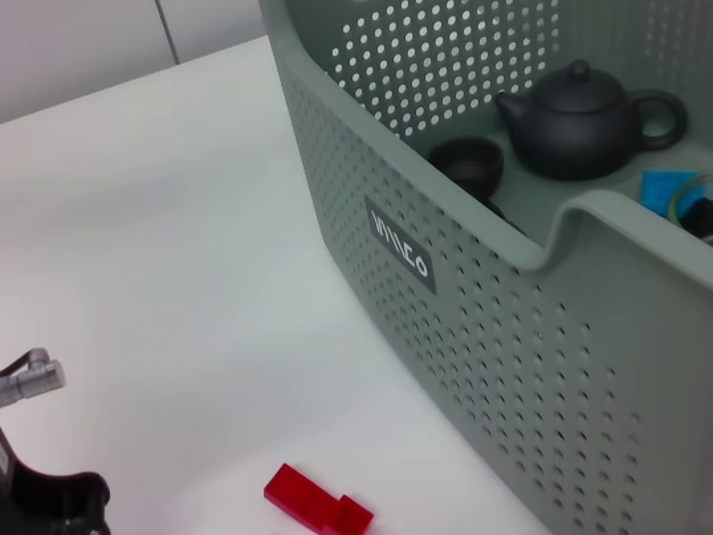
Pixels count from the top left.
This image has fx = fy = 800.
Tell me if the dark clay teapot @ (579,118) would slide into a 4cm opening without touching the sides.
No

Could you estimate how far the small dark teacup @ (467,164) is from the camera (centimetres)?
51.0cm

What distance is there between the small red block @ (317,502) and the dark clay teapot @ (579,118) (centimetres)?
27.2cm

